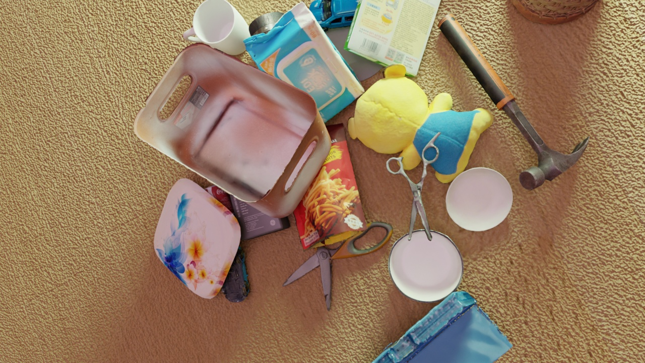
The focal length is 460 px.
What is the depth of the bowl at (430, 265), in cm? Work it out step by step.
Opposite edges: (388, 265), (463, 265)
Physical span ≈ 12.1 cm
Span in pixels = 463 − 388 = 75 px
Distance = focal length × physical span ÷ span in pixels = 460 × 12.1 ÷ 75 = 74.2 cm
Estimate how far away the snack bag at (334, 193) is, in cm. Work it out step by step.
Opposite edges: (327, 126), (352, 235)
Physical span ≈ 19.4 cm
Span in pixels = √((352 − 327)² + (235 − 126)²) = 112 px
Distance = focal length × physical span ÷ span in pixels = 460 × 19.4 ÷ 112 = 79.7 cm
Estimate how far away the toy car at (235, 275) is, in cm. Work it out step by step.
Opposite edges: (244, 252), (225, 297)
Physical span ≈ 9.0 cm
Span in pixels = √((244 − 225)² + (297 − 252)²) = 49 px
Distance = focal length × physical span ÷ span in pixels = 460 × 9.0 ÷ 49 = 84.5 cm
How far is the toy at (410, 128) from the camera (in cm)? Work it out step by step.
Opposite edges: (357, 100), (469, 159)
Physical span ≈ 20.7 cm
Span in pixels = √((469 − 357)² + (159 − 100)²) = 127 px
Distance = focal length × physical span ÷ span in pixels = 460 × 20.7 ÷ 127 = 75.0 cm
